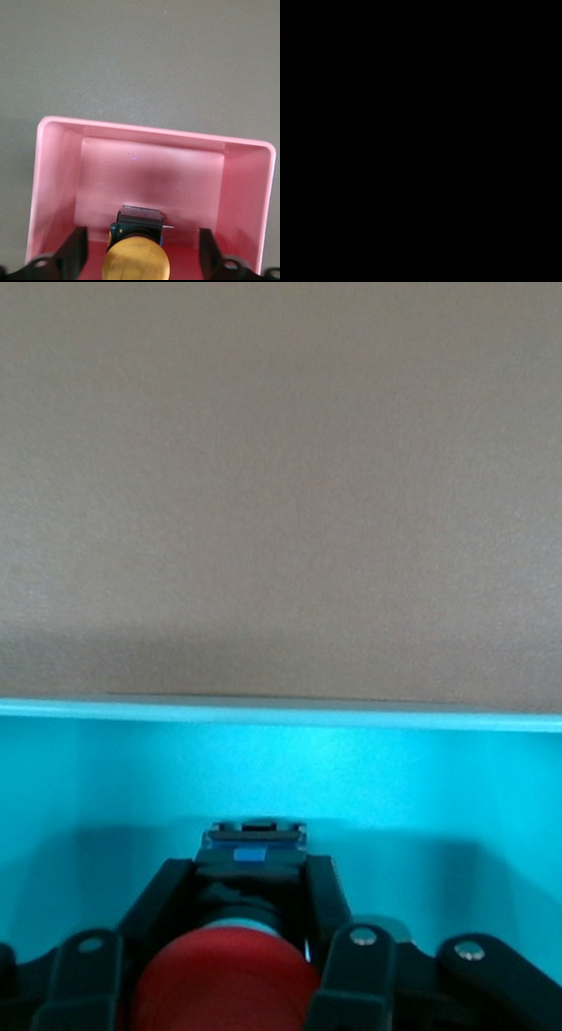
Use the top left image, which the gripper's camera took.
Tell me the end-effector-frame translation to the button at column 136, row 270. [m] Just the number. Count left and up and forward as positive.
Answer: [0.003, -0.003, -0.031]
